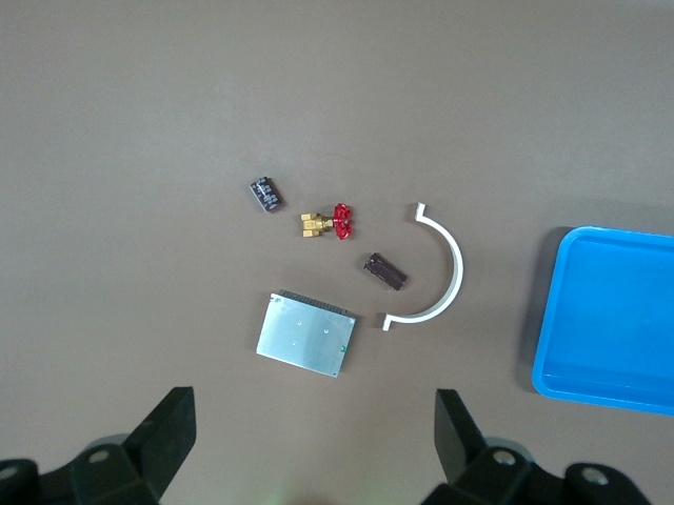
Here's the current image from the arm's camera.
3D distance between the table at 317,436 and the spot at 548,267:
45 centimetres
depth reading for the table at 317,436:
67 centimetres
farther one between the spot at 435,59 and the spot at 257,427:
The spot at 257,427
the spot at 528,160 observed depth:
59 centimetres
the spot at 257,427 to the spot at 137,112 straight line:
54 centimetres
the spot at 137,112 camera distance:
61 centimetres
